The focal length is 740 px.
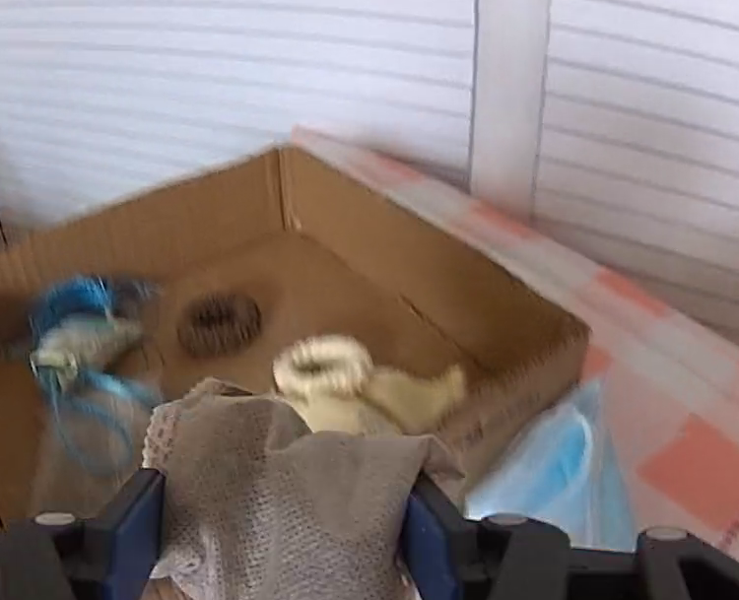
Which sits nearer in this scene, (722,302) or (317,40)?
(722,302)

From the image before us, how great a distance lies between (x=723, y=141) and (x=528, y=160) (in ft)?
0.480

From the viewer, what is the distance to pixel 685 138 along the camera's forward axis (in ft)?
1.518

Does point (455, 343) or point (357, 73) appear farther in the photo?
point (357, 73)

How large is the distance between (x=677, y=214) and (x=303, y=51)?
334 millimetres

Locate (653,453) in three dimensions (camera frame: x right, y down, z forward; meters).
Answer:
(0.143, 0.075, 0.343)

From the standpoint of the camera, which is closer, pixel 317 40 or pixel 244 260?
pixel 244 260

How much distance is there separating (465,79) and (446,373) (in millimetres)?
282

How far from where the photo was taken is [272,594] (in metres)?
0.126

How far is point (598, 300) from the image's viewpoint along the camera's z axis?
1.445 feet

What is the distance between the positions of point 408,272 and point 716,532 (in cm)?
21.1

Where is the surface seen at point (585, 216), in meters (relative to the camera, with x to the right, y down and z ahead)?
(0.163, -0.062, 0.532)

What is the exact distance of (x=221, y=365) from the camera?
0.380 metres

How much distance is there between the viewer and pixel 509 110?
51.2 centimetres

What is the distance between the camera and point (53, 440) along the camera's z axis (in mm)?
304

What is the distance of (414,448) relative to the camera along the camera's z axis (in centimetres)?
14.4

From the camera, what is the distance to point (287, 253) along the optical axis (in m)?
0.468

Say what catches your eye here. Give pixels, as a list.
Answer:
- crumpled grey mesh fabric pouch [292,538]
